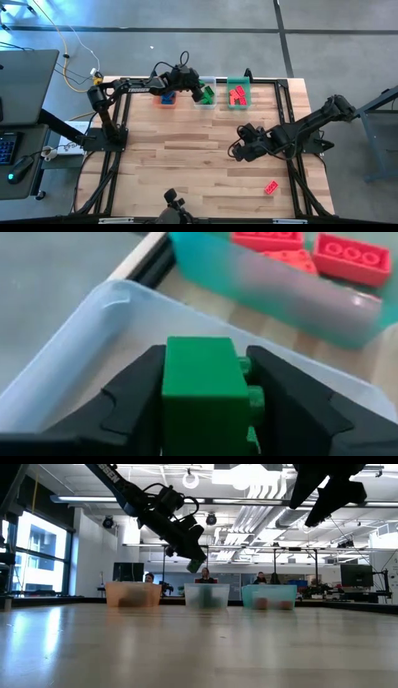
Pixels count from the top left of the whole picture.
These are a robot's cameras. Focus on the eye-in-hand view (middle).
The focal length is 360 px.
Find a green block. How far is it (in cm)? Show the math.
Location: (204, 401)
Endpoints: (162, 417), (250, 417)
Size in pixels = 250 - 162 = 88 px
Physical size ≈ 2.0 cm
Depth = focal length · physical size / size in pixels = 360 · 2.0 / 88 = 8.2 cm
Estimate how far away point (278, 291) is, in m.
0.267
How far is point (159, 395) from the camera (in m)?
0.078
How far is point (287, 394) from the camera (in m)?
0.077
